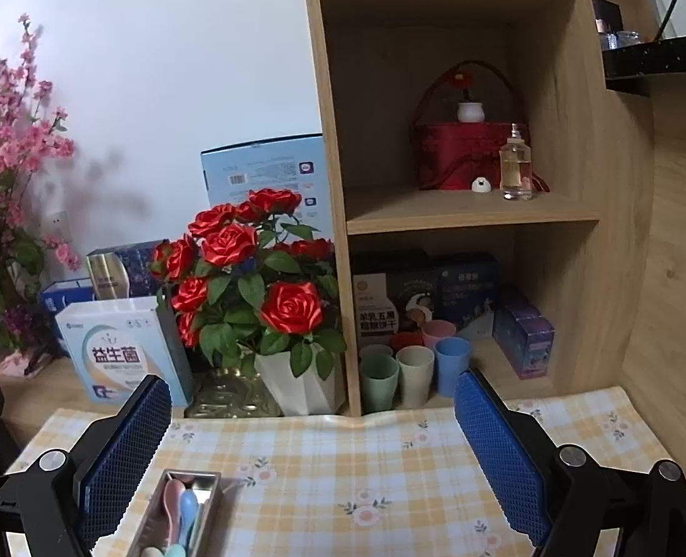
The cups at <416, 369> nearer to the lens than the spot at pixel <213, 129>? Yes
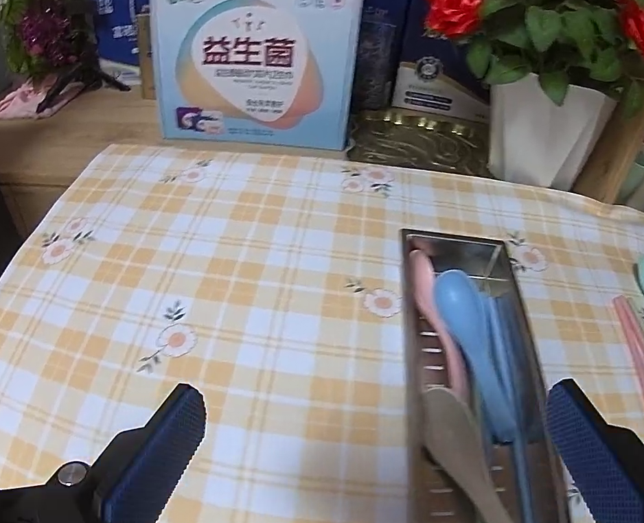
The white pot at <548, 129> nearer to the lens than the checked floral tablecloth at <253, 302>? No
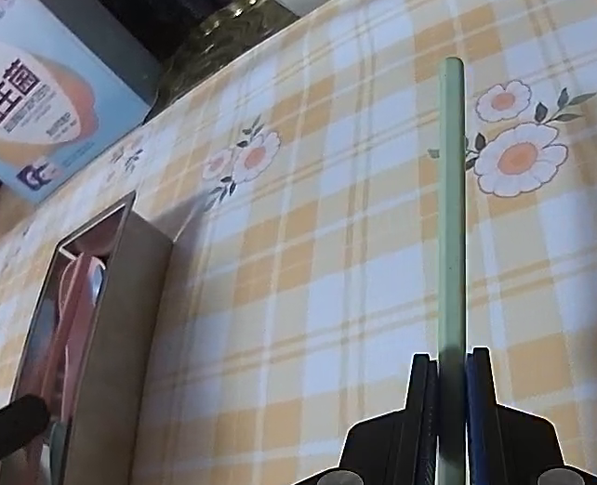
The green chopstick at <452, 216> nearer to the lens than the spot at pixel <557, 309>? Yes
